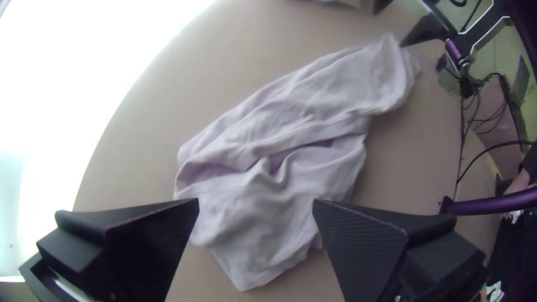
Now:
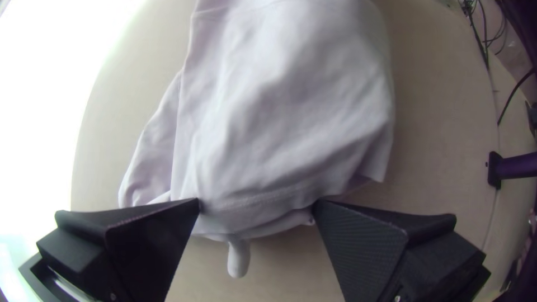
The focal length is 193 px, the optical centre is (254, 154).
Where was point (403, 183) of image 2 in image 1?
[378, 193]
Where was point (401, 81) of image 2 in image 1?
[391, 136]
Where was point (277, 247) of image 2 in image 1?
hidden
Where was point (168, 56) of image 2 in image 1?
[246, 65]
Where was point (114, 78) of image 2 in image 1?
[188, 60]
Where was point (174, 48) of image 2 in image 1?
[252, 62]
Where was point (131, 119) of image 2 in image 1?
[203, 99]
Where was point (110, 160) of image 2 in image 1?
[171, 123]
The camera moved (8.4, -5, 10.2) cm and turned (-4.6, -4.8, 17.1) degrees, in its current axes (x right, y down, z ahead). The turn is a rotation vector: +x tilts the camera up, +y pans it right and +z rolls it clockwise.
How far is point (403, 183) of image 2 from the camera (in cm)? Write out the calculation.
Match in image 1: (378, 193)
Lens distortion: too large to triangulate
Depth: about 14.4 cm
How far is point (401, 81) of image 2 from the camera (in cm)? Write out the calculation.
Match in image 1: (391, 136)
Lens distortion: too large to triangulate
Depth: about 15.2 cm
